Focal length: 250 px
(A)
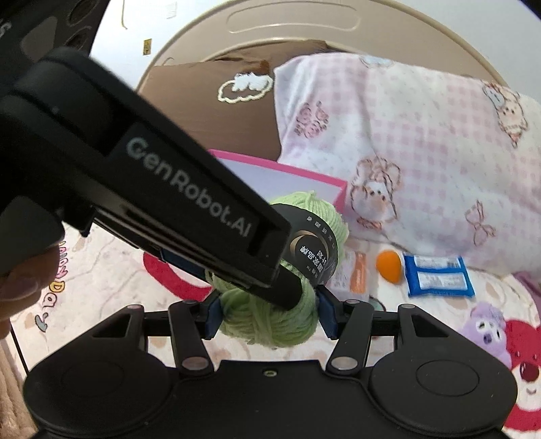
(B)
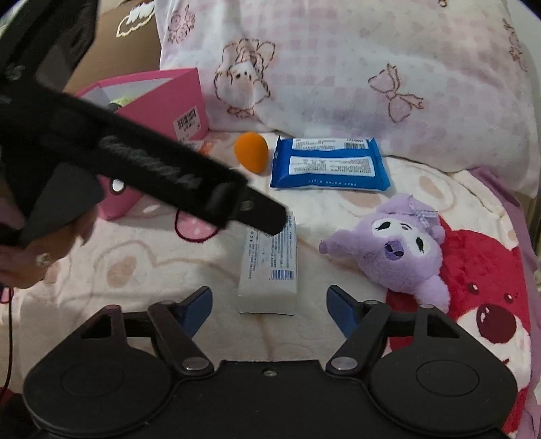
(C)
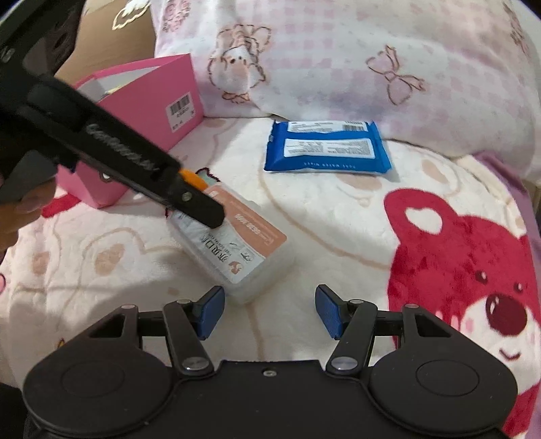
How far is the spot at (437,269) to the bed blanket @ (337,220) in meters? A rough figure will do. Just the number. 0.09
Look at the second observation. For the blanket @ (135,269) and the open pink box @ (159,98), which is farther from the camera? open pink box
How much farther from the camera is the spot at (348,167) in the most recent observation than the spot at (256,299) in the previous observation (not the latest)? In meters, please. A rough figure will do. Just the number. 0.06
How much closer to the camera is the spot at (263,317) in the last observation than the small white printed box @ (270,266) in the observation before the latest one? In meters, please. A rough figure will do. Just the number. 0.03
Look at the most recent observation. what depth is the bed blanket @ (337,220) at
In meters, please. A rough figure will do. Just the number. 0.21
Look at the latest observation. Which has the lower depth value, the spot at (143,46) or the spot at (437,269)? spot at (437,269)
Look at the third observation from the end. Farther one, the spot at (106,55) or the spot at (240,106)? spot at (106,55)
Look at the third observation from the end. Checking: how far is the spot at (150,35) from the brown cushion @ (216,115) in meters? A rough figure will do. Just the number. 0.83
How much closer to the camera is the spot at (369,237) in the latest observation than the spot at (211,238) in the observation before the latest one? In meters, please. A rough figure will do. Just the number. 0.04
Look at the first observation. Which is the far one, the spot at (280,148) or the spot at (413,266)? spot at (280,148)
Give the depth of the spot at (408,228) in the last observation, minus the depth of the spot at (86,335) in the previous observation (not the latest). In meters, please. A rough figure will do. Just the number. 0.13
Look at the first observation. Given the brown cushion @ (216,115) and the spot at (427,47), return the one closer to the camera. spot at (427,47)
